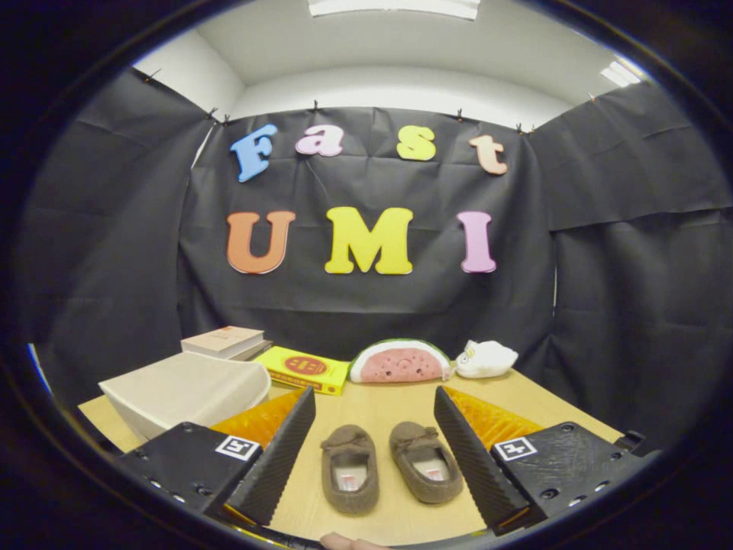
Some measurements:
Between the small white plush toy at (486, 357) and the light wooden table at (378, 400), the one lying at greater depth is the small white plush toy.
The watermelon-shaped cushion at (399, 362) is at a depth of 660 millimetres.
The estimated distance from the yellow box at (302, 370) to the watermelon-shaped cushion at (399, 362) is 276 millimetres.
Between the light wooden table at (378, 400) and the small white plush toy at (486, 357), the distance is 358 millimetres.
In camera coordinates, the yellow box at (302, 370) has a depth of 620 millimetres.
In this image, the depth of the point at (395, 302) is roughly 993 millimetres.
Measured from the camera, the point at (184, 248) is 924 millimetres away.
